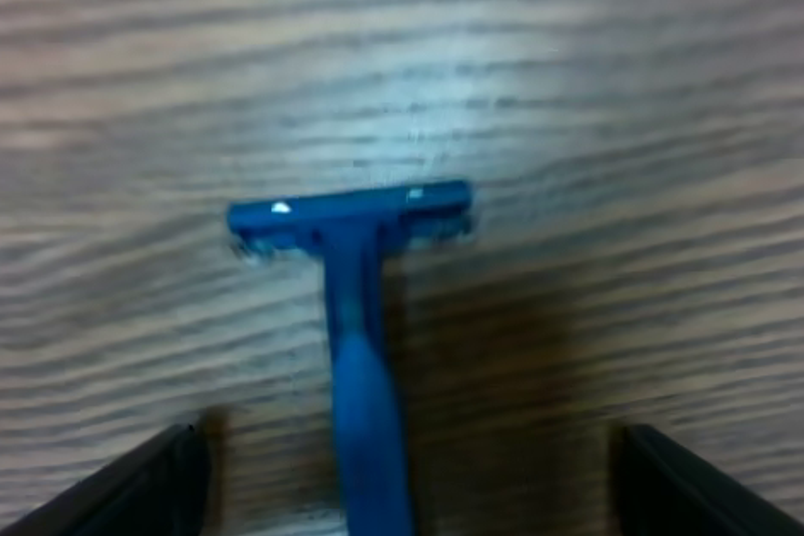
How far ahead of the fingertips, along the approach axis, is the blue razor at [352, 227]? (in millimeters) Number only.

18

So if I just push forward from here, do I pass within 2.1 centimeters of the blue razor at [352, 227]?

no

